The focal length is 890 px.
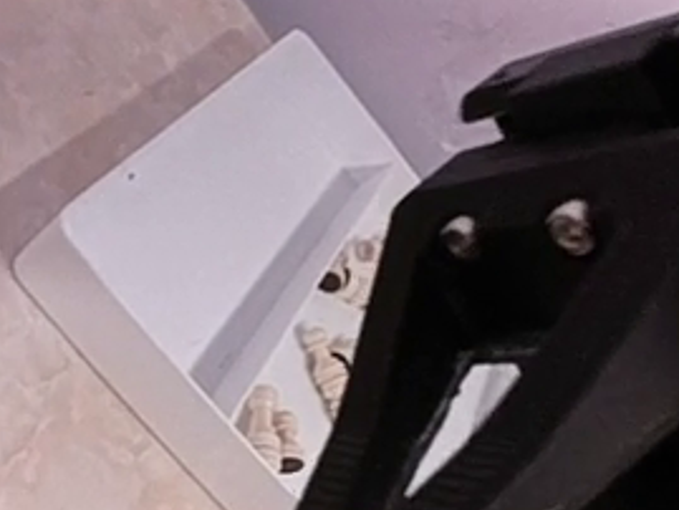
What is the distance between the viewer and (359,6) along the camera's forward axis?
2.069 ft

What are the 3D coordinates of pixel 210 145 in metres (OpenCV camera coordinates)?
(-0.067, -0.058, 0.464)

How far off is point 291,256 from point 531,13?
256 millimetres

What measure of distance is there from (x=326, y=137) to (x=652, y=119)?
44.7cm

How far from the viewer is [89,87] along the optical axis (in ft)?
1.369

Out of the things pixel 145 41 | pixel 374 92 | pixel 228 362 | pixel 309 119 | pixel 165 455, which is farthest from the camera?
pixel 374 92

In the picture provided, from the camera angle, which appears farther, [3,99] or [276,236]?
[276,236]

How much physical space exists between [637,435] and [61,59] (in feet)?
1.243

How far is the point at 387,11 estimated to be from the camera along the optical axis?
0.625 m

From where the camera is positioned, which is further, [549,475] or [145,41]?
[145,41]

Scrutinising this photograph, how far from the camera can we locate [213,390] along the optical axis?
386 mm

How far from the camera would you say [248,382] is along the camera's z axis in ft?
1.291

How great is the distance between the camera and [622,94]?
0.112 m

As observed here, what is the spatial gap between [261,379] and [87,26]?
0.201 metres

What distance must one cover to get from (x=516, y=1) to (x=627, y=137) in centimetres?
51.1

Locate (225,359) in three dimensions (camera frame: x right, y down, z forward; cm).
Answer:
(-5.1, 4.7, 39.8)

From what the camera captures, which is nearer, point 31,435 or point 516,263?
point 516,263

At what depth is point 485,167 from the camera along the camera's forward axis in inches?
4.74

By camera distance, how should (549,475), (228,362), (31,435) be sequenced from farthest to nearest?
1. (228,362)
2. (31,435)
3. (549,475)

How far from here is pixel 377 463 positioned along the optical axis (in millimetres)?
103

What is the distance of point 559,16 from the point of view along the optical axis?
1.911ft

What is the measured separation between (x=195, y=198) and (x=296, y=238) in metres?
0.071

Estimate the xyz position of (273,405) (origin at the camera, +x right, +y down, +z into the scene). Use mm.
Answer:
(-29, 67, 394)
